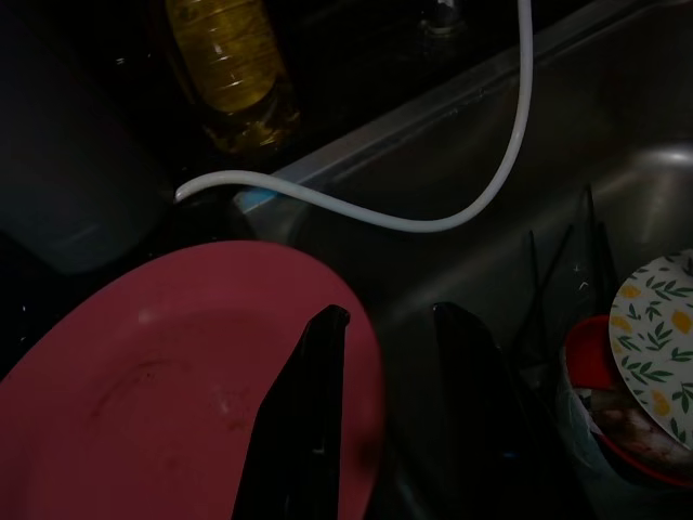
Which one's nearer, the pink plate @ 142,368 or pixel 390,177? pink plate @ 142,368
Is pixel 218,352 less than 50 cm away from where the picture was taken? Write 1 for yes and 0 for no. 1
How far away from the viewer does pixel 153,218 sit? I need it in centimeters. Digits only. 32.1
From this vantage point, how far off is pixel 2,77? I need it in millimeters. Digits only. 231
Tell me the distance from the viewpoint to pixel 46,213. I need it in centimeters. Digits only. 27.6
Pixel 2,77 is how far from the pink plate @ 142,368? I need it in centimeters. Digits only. 17.1
